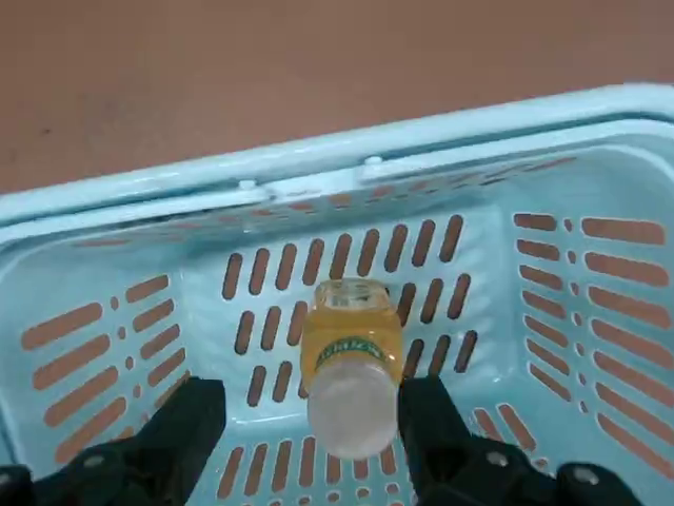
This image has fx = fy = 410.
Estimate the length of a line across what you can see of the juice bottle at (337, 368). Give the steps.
True span ≈ 5.6 cm
Endpoints: (301, 368), (402, 368)
Span in the image = 402 − 301 = 101 px
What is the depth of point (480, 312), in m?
0.33
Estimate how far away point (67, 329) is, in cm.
20.3
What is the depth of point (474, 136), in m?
0.14
